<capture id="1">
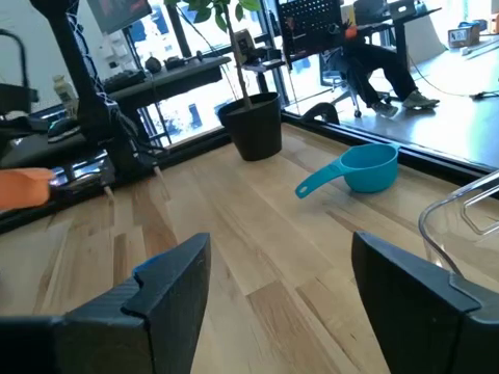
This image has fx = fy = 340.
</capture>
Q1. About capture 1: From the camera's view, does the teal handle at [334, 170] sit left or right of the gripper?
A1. right

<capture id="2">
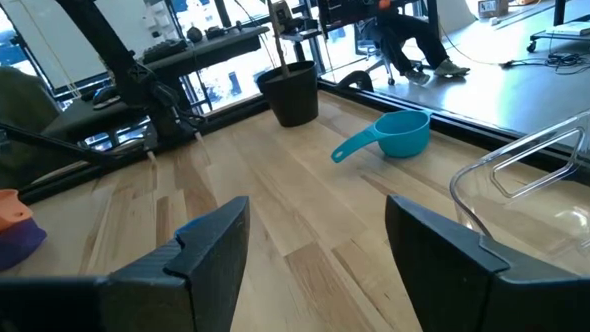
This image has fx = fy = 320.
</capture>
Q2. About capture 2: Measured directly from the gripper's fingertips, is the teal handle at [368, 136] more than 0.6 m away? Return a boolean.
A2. false

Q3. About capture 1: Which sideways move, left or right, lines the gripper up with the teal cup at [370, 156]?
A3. right

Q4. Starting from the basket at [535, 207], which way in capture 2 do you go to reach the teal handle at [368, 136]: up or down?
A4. up

